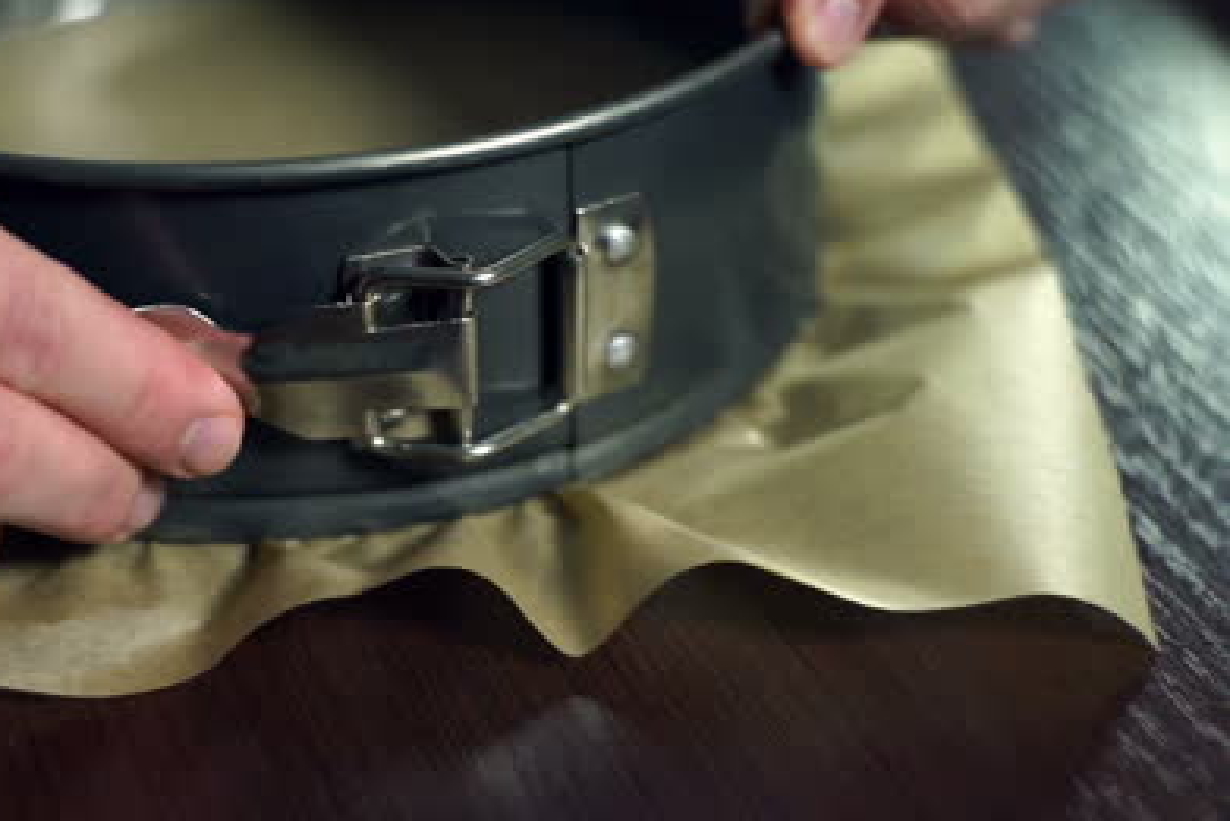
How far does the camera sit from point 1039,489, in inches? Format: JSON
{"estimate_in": 15}
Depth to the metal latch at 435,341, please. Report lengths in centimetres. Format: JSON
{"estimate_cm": 36}
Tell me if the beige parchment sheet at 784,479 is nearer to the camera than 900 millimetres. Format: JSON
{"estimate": true}
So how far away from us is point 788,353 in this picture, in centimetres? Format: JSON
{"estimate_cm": 44}
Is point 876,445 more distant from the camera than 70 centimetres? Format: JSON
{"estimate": false}
